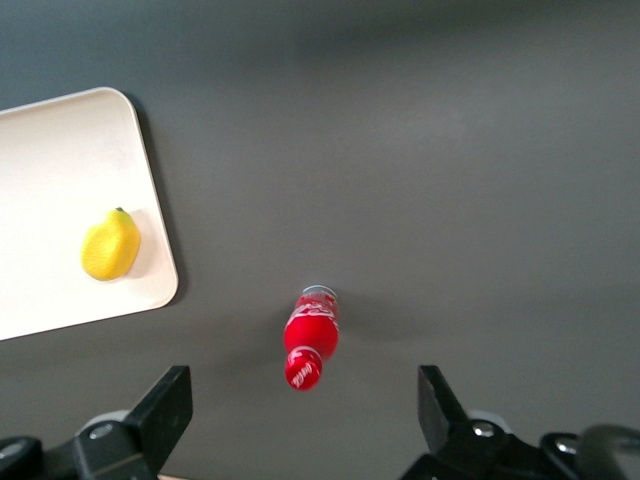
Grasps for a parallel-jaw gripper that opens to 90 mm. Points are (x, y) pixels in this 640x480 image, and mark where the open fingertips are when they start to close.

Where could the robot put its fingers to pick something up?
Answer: [[101, 210], [127, 281]]

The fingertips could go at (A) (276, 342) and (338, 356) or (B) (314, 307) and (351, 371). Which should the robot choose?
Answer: A

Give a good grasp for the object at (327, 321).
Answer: [[277, 342], [337, 352]]

